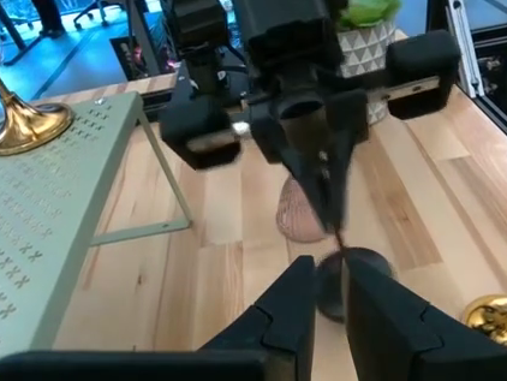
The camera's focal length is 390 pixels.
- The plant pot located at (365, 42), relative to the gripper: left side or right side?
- Right
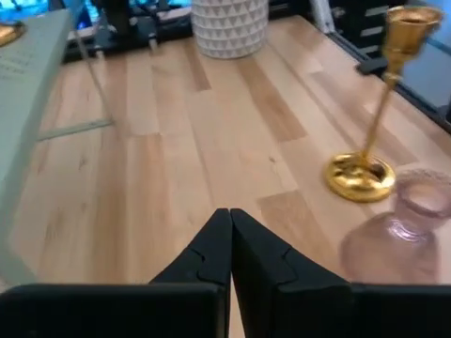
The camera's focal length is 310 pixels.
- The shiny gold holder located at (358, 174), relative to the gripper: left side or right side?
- Right
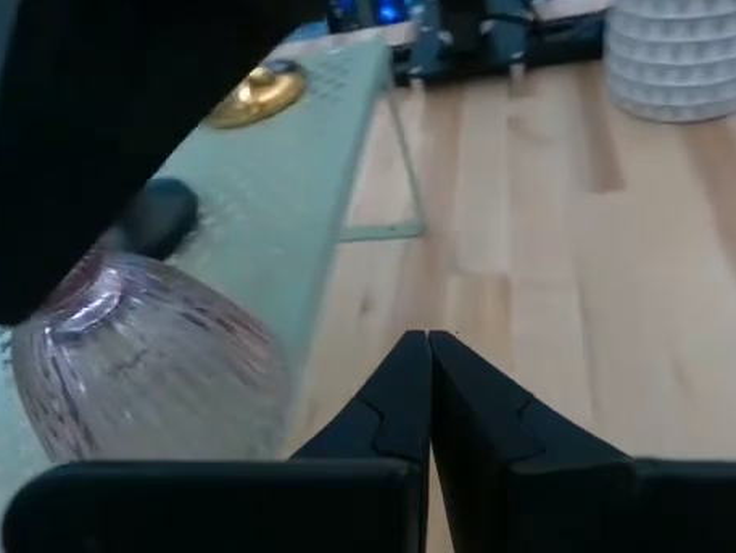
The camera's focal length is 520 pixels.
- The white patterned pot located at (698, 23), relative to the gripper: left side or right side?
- Right
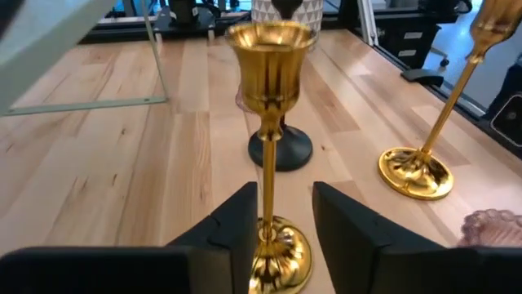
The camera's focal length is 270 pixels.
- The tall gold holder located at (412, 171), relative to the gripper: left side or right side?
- Right
